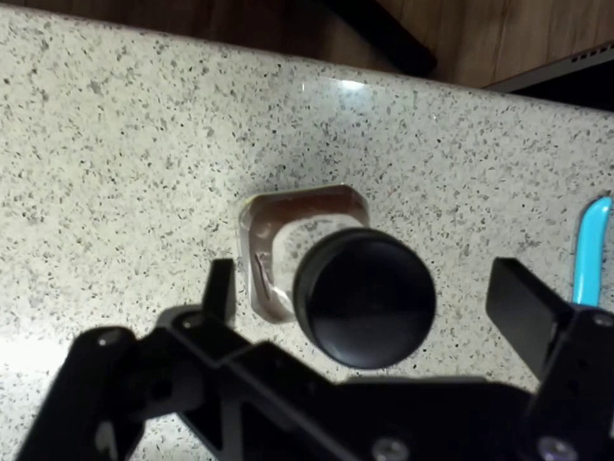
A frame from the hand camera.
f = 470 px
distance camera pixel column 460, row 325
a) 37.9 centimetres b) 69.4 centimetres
a) 37.9 centimetres
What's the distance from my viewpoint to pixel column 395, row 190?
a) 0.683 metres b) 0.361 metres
b) 0.361 metres
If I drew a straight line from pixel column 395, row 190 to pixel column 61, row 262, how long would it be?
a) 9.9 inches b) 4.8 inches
a) 9.9 inches
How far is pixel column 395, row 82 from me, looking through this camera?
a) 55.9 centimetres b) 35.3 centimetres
b) 35.3 centimetres
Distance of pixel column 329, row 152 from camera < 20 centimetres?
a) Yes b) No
b) No
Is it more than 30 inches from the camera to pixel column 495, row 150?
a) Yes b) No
b) No
